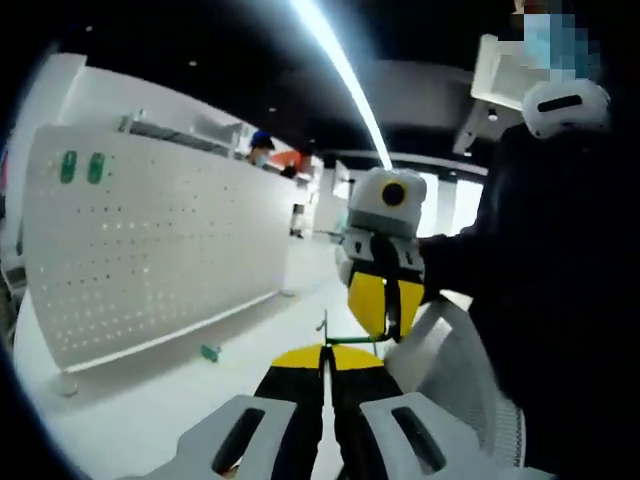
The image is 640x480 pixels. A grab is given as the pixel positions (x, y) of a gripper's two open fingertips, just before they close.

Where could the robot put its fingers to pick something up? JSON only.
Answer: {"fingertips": [[196, 349], [224, 361]]}

